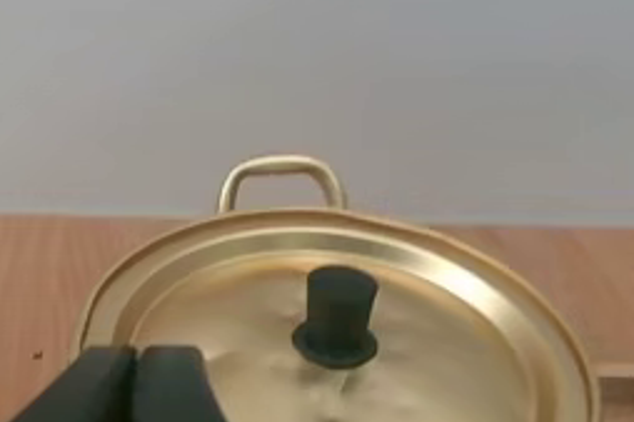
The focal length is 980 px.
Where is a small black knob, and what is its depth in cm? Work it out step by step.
Location: (333, 338)
Opposite edges: (334, 265), (334, 368)
Span in the image = 368 − 265 = 103 px
Real span ≈ 3.2 cm
Distance = focal length × real span ÷ span in the image = 980 × 3.2 ÷ 103 = 30.4 cm
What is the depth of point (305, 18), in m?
0.475
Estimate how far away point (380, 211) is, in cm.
53.2
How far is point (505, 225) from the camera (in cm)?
54.0
